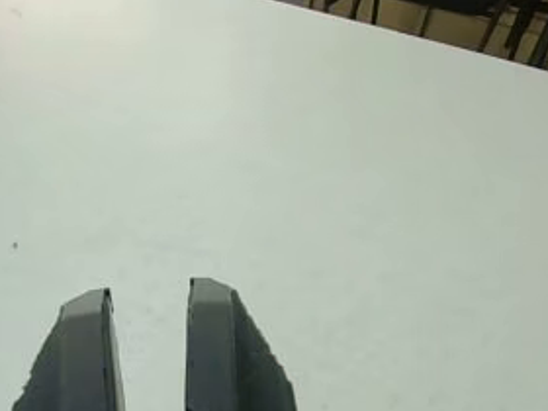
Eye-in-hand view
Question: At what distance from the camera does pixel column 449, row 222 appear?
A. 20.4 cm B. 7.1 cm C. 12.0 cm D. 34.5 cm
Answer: D

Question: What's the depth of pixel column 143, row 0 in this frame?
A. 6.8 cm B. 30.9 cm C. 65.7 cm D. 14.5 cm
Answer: C

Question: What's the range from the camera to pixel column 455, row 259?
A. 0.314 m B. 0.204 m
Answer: A

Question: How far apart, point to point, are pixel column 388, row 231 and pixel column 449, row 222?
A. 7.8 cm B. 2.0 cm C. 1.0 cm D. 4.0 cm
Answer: D

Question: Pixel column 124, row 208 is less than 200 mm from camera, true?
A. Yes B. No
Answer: B

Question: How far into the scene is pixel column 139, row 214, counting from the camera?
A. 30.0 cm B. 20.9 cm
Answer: A

